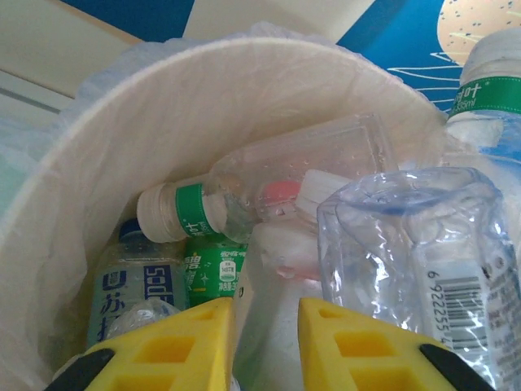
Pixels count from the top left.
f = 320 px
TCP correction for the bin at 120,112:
left by 4.8 centimetres, up by 5.1 centimetres
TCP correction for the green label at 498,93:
right by 11.4 centimetres, up by 5.0 centimetres
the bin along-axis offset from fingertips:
3.7 centimetres
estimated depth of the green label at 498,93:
15.5 centimetres
